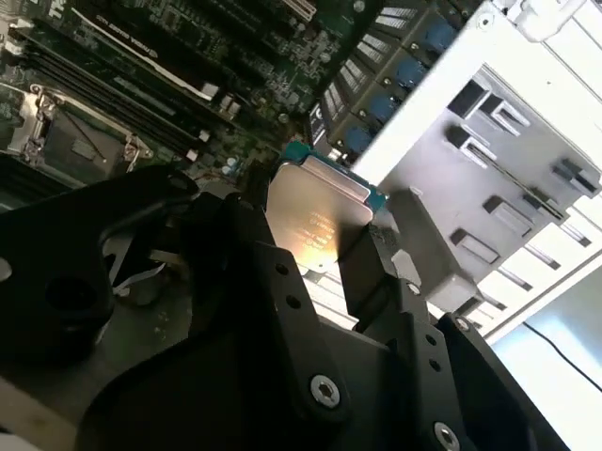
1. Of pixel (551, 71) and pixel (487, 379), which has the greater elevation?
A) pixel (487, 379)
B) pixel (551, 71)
A
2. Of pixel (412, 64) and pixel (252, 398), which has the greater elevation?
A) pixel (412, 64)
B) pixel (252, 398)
B
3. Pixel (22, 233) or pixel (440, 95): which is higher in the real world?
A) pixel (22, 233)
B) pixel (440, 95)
A
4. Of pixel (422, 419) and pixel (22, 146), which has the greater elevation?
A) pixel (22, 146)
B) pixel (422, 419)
B
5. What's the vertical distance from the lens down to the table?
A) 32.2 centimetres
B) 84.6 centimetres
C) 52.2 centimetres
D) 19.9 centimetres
A
